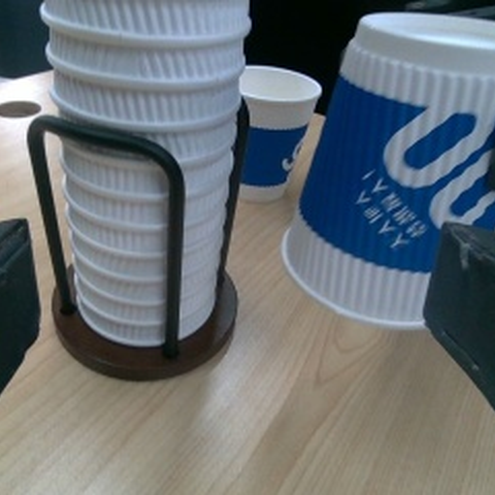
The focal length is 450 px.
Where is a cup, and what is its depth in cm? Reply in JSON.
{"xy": [442, 73], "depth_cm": 11.9}
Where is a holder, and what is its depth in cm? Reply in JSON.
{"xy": [120, 361], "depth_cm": 22.4}
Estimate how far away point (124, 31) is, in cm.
14.2
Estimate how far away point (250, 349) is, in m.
0.252
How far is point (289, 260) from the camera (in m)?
0.176
